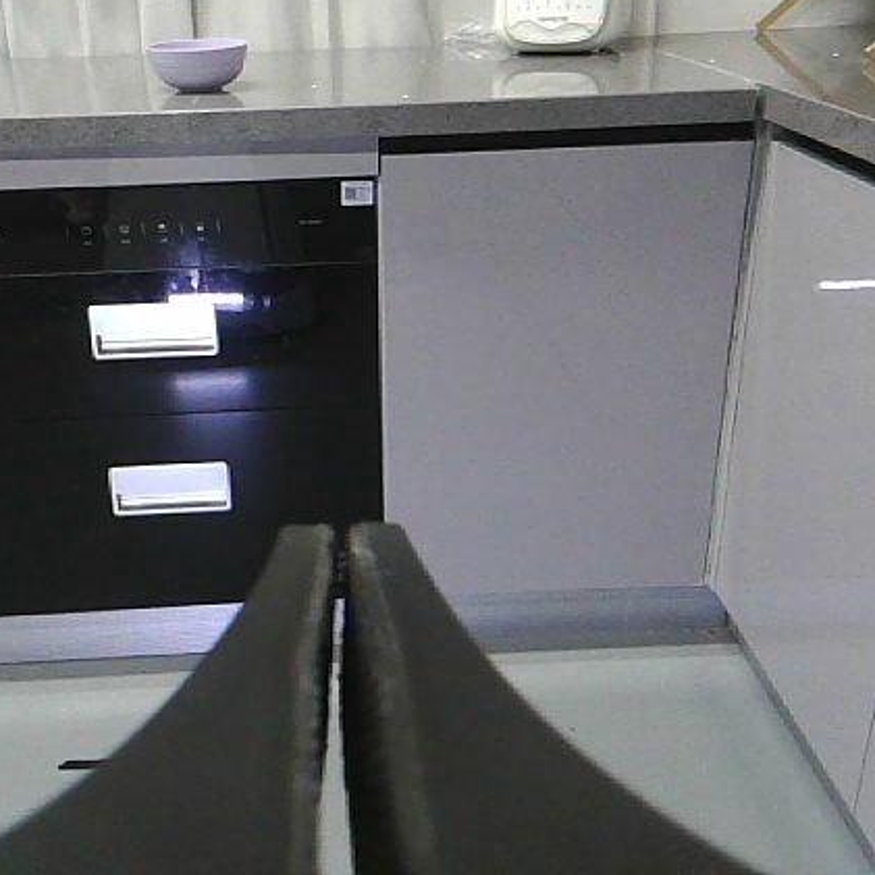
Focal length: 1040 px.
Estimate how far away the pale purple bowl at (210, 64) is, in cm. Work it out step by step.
Real span ≈ 11.4 cm
Edges: (152, 64), (242, 64)
Span in pixels = 242 - 152 = 90 px
Depth = focal length * real span / span in pixels = 1040 * 11.4 / 90 = 131.7 cm
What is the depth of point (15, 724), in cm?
145.4
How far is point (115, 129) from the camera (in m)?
1.23
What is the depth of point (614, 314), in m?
1.34
